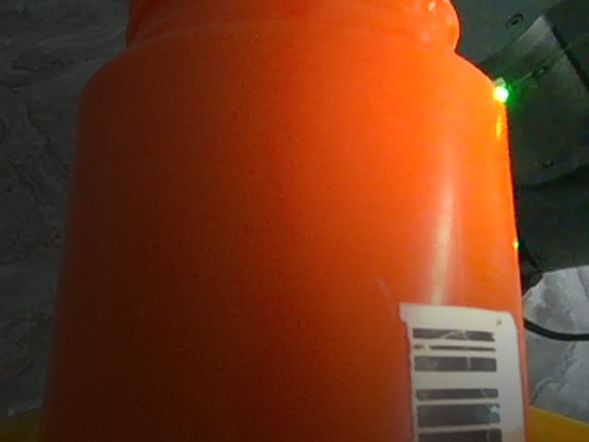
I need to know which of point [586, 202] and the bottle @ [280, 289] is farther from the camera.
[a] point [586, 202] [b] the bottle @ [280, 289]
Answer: a
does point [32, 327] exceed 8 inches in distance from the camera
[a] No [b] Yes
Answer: b
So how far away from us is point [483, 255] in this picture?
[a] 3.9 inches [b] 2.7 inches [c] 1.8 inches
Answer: b
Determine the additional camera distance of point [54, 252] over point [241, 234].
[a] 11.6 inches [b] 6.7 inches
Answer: a
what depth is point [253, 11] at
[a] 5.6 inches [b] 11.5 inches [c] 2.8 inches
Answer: c
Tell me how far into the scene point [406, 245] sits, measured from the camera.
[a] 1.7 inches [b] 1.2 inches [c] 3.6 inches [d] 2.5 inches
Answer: d
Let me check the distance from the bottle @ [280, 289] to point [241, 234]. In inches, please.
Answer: 0.2 inches
